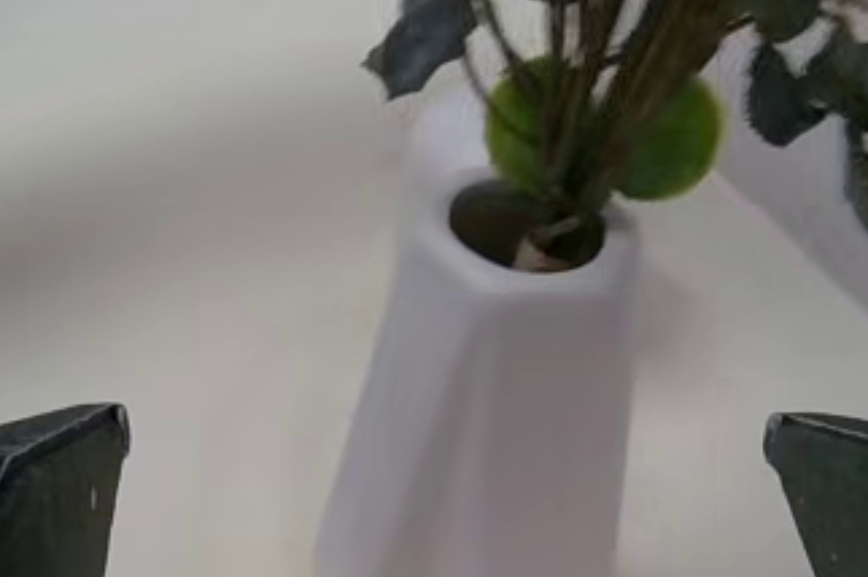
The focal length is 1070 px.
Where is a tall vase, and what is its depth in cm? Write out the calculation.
Location: (470, 521)
Edges: (345, 452), (622, 476)
Apparent size = √((622 − 345)² + (476 − 452)²) = 278 px
Actual size ≈ 6.3 cm
Depth = focal length × actual size / apparent size = 1070 × 6.3 / 278 = 24.2 cm
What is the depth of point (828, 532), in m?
0.094
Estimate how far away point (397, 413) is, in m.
0.222
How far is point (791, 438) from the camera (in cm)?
10.1
